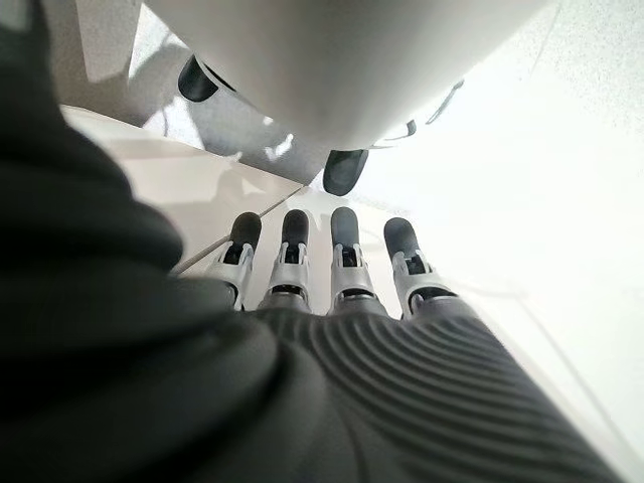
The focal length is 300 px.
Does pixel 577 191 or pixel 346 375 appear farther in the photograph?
pixel 577 191

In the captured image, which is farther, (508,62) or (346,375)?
(508,62)

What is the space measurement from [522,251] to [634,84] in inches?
12.09

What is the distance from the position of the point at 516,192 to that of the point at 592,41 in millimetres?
251

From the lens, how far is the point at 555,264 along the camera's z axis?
515 mm

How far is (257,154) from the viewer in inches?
21.79

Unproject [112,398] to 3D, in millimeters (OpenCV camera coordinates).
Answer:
(-29, 24, 47)

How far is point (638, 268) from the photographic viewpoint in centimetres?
49.4

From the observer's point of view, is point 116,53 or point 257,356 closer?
point 257,356

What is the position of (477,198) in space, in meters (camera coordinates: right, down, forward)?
(0.317, -0.080, 0.523)

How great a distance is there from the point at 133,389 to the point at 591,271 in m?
0.706

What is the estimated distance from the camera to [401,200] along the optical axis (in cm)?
54.8

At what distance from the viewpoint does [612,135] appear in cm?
46.7

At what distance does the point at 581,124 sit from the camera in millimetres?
474

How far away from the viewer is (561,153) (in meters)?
0.486

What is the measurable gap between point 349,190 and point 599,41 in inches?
17.51

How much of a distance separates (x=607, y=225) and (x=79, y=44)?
98.8cm

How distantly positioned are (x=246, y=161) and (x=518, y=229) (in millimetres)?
498

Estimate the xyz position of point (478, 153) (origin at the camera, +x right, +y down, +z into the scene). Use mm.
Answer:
(311, -155, 509)

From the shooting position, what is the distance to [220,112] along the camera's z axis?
553 millimetres

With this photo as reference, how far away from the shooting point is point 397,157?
535mm
